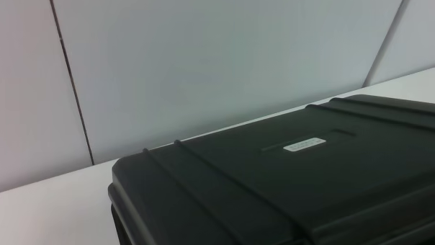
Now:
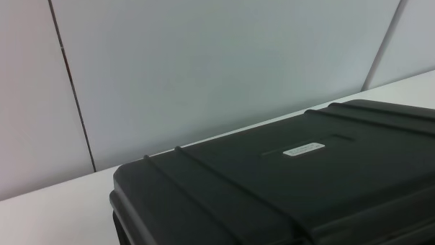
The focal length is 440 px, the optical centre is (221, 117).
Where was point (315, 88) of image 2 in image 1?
[316, 83]
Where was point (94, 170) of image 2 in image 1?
[92, 163]
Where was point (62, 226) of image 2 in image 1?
[60, 219]
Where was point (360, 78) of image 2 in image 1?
[362, 73]
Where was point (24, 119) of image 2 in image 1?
[22, 111]
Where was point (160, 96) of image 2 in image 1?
[160, 90]
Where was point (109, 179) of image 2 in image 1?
[107, 172]
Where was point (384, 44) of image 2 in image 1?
[387, 40]
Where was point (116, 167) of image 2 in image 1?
[115, 160]
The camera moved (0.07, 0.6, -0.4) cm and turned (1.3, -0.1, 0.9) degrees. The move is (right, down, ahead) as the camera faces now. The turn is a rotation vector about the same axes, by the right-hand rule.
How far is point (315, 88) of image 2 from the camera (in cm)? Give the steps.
Match in image 1: (316, 83)
Lens distortion: small
Corrected for the turn = (316, 83) rotated by (-1.3, 0.1, -0.9) degrees = (316, 92)
Shift in y = 92 - 88 = 4 px, too small to triangulate
Depth by eye: about 59.7 cm
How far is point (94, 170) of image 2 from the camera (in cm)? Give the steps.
Match in image 1: (92, 163)
Lens distortion: small
Corrected for the turn = (92, 163) rotated by (-1.3, 0.1, -0.9) degrees = (93, 175)
Shift in y = 175 - 170 = 5 px, too small to triangulate
Depth by eye: about 53.5 cm
